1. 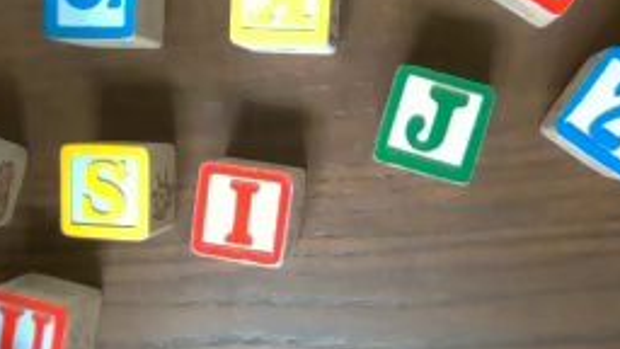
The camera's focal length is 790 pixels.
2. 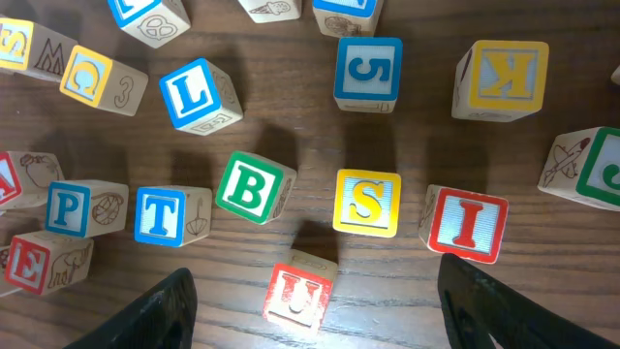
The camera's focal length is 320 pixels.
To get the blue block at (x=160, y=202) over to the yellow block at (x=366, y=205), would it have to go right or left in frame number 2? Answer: right
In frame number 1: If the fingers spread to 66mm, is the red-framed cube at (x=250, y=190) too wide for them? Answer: no
